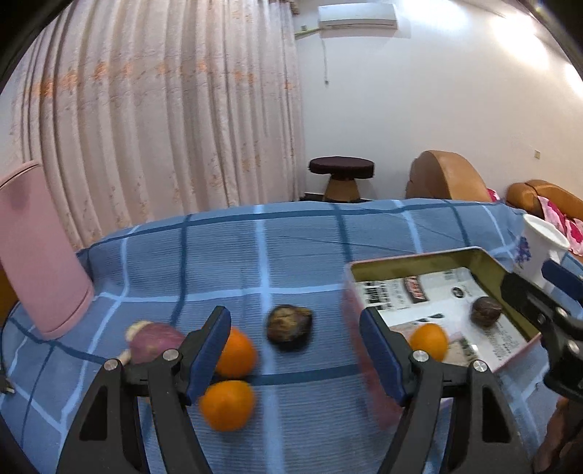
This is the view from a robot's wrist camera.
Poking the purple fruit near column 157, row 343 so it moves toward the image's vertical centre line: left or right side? left
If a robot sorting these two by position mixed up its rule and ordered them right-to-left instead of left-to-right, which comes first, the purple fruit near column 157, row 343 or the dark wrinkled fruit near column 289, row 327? the dark wrinkled fruit
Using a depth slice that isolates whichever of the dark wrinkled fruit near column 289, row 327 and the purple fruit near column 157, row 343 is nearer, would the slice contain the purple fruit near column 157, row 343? yes
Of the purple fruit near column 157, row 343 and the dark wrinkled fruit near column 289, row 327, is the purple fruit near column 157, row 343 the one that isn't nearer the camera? no
